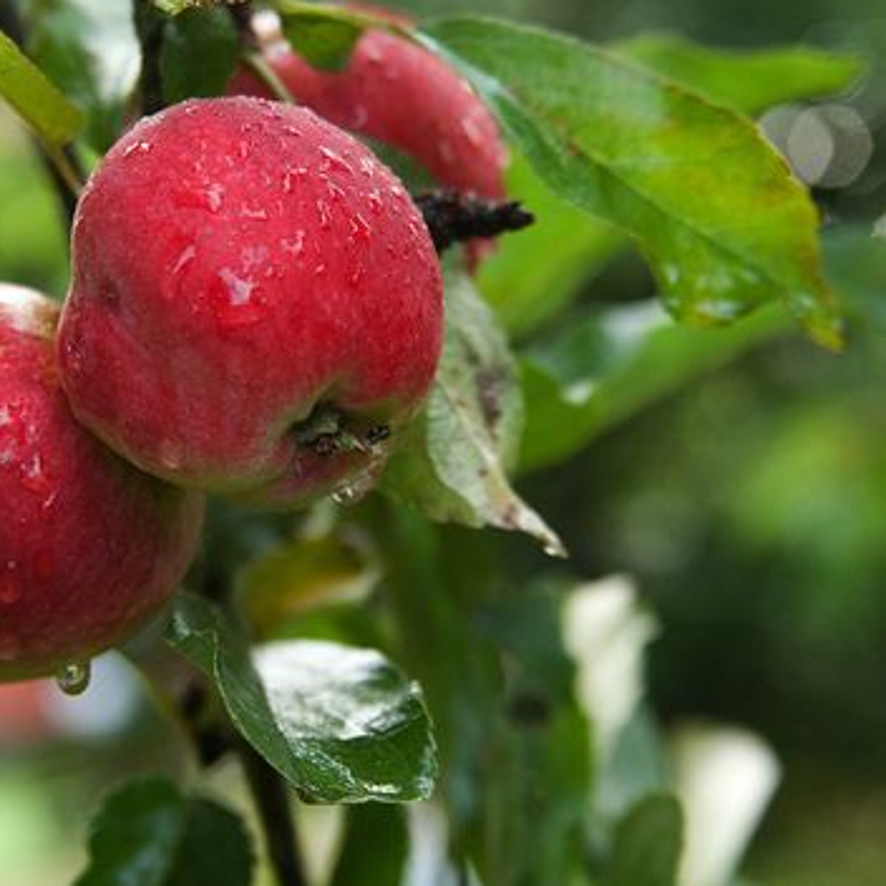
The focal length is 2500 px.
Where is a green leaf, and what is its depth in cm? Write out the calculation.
Location: (655, 169)
Edge pixels: (439, 23), (836, 320)
Size in pixels = √((836 − 439)² + (320 − 23)²) = 496 px
Actual size ≈ 8.7 cm
Depth = focal length × actual size ÷ size in pixels = 2500 × 8.7 ÷ 496 = 43.9 cm
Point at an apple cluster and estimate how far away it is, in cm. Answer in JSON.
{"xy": [142, 373], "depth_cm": 37.0}
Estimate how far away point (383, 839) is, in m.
0.516
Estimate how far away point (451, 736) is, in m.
0.507
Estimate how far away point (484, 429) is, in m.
0.414
